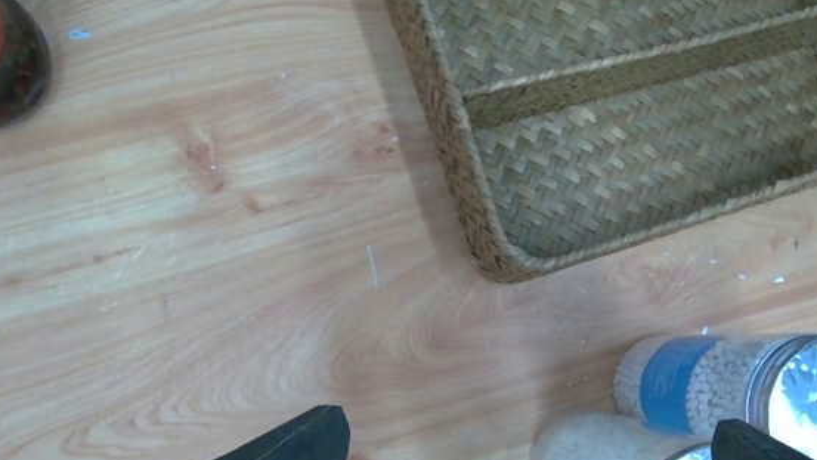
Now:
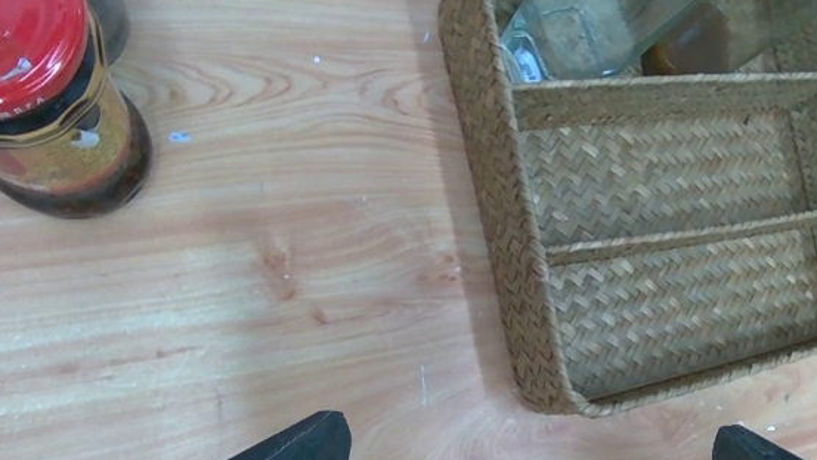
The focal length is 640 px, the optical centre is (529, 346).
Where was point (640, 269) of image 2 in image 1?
[604, 117]
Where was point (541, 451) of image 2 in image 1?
[510, 324]
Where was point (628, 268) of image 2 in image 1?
[590, 116]
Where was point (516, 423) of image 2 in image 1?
[478, 296]
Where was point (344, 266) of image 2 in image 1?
[272, 150]
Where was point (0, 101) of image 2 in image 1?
out of view
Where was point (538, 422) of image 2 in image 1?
[503, 292]
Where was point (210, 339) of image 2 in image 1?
[145, 239]
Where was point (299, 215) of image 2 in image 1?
[216, 101]
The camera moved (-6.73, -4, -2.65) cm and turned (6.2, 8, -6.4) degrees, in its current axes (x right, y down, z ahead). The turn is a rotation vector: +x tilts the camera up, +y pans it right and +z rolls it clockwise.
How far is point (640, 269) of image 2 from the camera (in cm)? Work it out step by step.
Match in image 1: (604, 117)
Lens distortion: small
Without the rotation = (604, 117) rotated by (-6.2, -8, 6.4) degrees = (534, 198)
Disparity in x = 534 - 640 = -106 px
Pixels from centre = 534 - 529 = 5 px
Depth = (focal length * move right - pixels from centre * move ahead) / disparity = (640 * (-6.73) - 5 * (-2.65)) / (-106) = (-4307.2 - (-13.25)) / (-106) = -4293.95 / (-106) = 40.5 cm
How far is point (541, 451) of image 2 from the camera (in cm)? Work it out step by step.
Match in image 1: (510, 324)
Lens distortion: small
Without the rotation = (510, 324) rotated by (-6.2, -8, 6.4) degrees = (418, 386)
Disparity in x = 418 - 541 = -123 px
Pixels from centre = 418 - 529 = -111 px
Depth = (focal length * move right - pixels from centre * move ahead) / disparity = (640 * (-6.73) - (-111) * (-2.65)) / (-123) = (-4307.2 - 294.15) / (-123) = -4601.35 / (-123) = 37.4 cm
